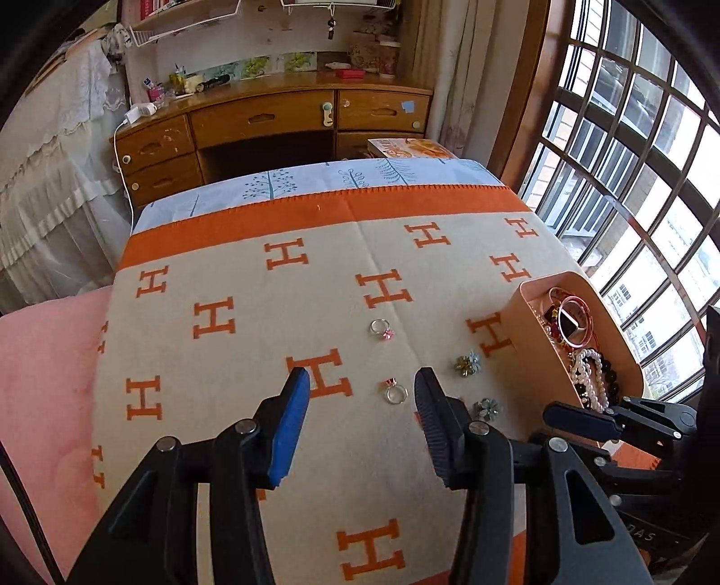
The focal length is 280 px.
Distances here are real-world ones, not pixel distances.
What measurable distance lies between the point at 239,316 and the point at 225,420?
0.333ft

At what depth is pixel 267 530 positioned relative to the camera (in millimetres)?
146

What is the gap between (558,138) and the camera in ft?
2.031

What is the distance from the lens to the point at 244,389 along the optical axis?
0.211 metres

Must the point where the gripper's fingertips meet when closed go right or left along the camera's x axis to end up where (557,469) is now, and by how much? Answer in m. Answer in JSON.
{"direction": "right", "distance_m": 0.056}

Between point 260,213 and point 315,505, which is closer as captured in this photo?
point 315,505

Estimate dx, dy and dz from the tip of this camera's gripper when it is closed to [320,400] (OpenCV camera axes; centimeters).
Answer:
(-3.0, 4.1, 8.0)

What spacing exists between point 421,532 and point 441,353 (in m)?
0.157

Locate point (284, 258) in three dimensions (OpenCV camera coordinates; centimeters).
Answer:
(-8.2, -5.2, 29.6)

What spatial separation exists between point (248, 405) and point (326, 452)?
2.88 inches

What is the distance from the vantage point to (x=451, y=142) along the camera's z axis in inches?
35.04

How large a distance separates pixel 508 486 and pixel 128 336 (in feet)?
1.106

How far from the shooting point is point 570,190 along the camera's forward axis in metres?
0.993

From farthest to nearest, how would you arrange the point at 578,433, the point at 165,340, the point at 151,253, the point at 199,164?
the point at 199,164, the point at 151,253, the point at 165,340, the point at 578,433

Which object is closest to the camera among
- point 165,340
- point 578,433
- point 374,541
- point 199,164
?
point 578,433

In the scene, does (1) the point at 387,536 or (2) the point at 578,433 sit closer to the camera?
(2) the point at 578,433

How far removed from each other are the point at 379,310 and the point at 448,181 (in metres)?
0.307

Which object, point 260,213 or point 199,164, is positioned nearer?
point 260,213

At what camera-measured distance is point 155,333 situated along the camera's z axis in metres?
0.231

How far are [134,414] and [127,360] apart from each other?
0.061 metres

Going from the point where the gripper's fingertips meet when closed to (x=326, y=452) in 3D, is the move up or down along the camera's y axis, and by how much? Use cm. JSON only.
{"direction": "down", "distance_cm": 7.6}

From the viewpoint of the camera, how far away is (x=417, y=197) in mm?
382

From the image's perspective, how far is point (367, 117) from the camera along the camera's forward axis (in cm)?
79.4

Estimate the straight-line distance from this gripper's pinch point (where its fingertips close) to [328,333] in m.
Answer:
0.119

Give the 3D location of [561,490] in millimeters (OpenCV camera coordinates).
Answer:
(52, 48, 44)

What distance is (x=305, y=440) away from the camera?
0.191m

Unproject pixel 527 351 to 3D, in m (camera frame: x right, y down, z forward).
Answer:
(0.161, 0.044, 0.227)
